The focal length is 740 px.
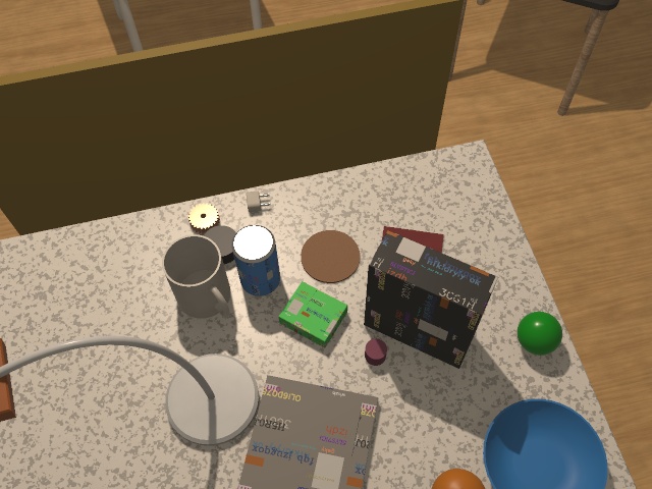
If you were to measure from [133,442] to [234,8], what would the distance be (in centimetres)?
188.1

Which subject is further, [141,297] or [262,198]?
[262,198]

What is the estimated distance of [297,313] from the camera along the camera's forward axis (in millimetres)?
1150

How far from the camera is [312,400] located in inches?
42.94

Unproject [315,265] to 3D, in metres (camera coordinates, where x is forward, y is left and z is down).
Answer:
(1.219, 0.018, 0.035)

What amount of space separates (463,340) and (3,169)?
3.081 ft

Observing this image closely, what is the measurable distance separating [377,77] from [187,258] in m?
0.550

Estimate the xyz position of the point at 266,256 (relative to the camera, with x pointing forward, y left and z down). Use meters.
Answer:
(1.096, 0.089, 0.017)

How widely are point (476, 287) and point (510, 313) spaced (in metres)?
0.230

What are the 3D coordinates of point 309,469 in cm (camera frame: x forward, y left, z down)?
(104.2, 2.4, 31.7)

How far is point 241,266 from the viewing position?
111.4 centimetres

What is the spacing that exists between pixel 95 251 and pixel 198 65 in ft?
1.220

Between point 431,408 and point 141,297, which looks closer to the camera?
point 431,408

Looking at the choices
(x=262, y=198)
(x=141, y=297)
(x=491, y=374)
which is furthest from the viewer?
(x=262, y=198)

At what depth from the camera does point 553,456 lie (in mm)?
1060

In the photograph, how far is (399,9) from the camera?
1314 millimetres

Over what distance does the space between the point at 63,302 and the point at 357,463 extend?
53.9cm

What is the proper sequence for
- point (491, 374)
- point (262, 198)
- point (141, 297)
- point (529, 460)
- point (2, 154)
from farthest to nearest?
point (2, 154) > point (262, 198) > point (141, 297) > point (491, 374) > point (529, 460)

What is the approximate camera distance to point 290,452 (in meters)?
1.053

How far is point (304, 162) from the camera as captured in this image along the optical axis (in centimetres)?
163.3

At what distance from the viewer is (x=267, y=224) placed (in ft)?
4.146

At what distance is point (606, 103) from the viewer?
7.740 feet

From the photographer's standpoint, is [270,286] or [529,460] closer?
[529,460]
